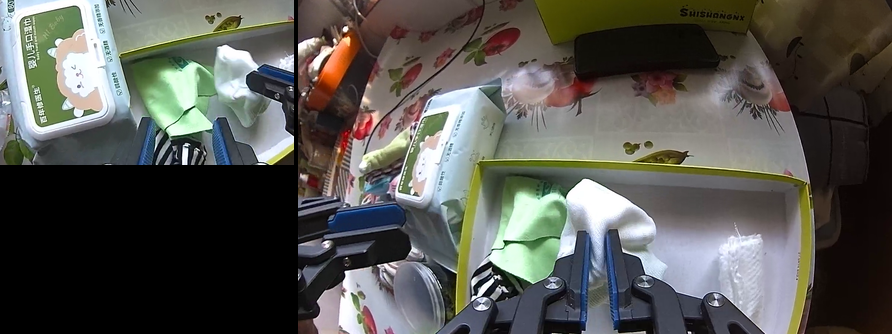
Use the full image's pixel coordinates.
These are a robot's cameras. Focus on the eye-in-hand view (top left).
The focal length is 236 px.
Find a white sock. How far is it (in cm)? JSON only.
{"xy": [237, 83], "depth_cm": 22.5}
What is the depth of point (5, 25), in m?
0.140
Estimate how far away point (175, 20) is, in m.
0.267
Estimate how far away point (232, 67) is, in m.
0.225
